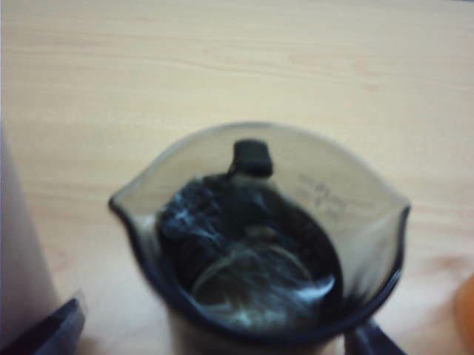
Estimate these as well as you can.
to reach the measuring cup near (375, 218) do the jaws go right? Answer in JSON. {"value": true}
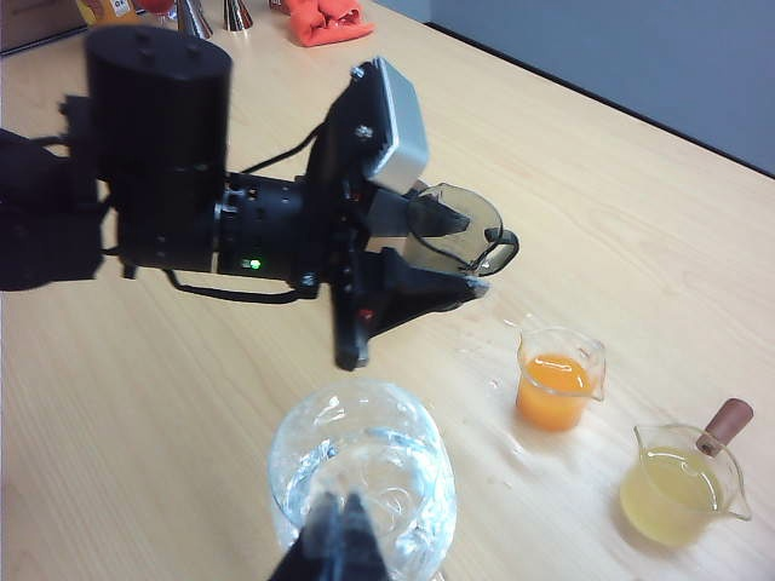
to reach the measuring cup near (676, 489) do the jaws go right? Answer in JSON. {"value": true}
